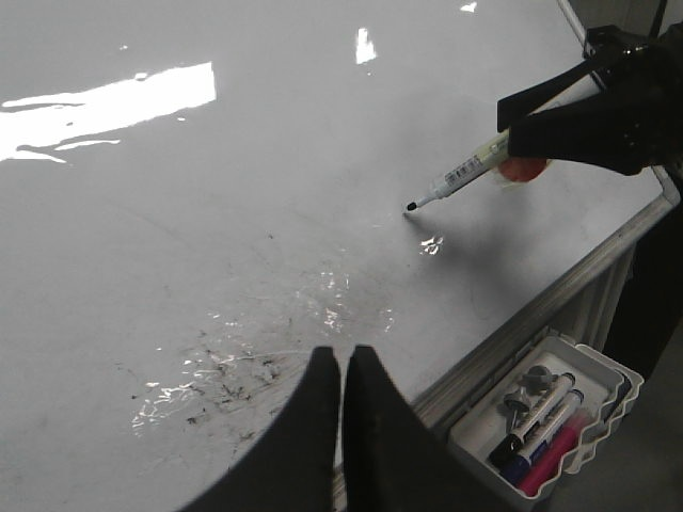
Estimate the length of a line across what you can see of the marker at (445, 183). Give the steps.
Real size ≈ 7.6 cm
Opposite edges: (408, 209), (507, 143)
Size in pixels = √((507 - 408)² + (209 - 143)²) = 119 px
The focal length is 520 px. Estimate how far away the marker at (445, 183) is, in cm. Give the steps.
Distance from the camera = focal length × real size / size in pixels = 520 × 7.6 / 119 = 33.2 cm
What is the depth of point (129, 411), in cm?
22.9
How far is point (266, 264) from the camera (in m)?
0.285
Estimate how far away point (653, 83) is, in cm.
27.4
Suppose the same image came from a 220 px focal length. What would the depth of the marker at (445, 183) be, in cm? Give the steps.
Distance from the camera = focal length × real size / size in pixels = 220 × 7.6 / 119 = 14.1 cm
